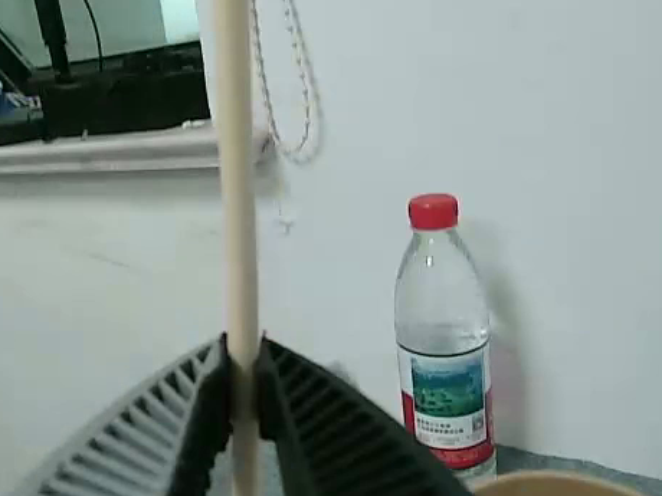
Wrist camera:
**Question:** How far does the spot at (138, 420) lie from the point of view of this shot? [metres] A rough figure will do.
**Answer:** It's roughly 0.10 m from the lens.

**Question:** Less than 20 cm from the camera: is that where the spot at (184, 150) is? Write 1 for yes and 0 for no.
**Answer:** 0

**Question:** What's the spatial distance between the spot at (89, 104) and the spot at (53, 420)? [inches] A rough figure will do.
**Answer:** ~17 in

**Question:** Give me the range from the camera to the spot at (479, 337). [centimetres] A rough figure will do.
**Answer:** The spot at (479, 337) sits about 44 cm away.

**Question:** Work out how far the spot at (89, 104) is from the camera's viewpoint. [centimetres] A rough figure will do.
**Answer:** About 65 cm.

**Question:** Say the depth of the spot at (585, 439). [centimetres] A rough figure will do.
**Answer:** The spot at (585, 439) sits about 50 cm away.

